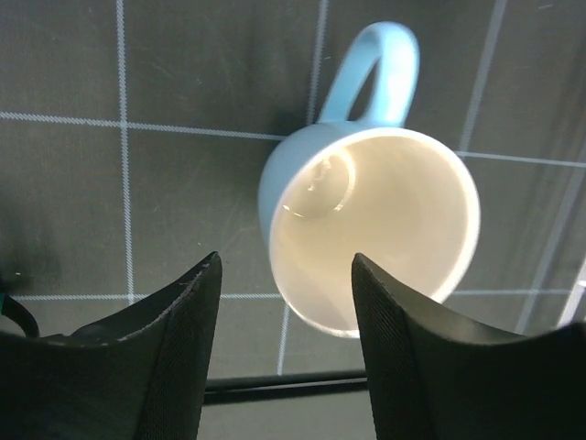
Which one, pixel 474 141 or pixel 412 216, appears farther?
pixel 474 141

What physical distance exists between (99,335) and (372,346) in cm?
7.6

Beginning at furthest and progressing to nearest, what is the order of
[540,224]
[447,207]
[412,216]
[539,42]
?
[540,224] > [539,42] > [412,216] > [447,207]

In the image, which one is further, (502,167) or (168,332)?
(502,167)

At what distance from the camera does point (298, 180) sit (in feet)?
0.39

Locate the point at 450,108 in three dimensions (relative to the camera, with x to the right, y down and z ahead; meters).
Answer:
(0.101, -0.073, 0.231)

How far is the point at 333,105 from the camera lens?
182mm

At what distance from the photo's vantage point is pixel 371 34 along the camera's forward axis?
0.13 metres

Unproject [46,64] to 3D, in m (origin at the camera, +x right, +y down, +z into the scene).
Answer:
(-0.126, -0.080, 0.181)

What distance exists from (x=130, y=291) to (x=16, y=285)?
0.212ft

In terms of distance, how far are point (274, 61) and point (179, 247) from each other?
0.412 ft

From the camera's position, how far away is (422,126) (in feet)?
0.76

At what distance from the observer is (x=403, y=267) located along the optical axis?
16.3 cm

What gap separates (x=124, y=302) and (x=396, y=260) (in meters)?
0.17

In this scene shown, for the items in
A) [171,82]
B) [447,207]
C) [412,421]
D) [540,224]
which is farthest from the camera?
[540,224]

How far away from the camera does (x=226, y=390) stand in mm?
277

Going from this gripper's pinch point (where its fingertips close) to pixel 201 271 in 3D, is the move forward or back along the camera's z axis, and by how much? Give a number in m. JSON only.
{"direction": "back", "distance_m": 0.022}

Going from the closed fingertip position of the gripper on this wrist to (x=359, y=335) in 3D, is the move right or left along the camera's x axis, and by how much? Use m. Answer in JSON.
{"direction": "right", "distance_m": 0.030}

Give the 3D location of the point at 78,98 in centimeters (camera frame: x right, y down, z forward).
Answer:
(-11.4, -6.5, 18.8)

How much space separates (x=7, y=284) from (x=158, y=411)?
0.20 metres

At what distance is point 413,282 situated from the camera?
0.507 feet

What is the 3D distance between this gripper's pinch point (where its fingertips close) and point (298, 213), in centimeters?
8.6

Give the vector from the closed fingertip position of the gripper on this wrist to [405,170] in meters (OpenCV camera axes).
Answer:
(0.052, -0.041, 0.009)

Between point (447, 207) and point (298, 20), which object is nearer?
point (447, 207)

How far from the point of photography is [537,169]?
26.0cm

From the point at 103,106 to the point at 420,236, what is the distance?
176 mm

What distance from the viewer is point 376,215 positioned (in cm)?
19.6
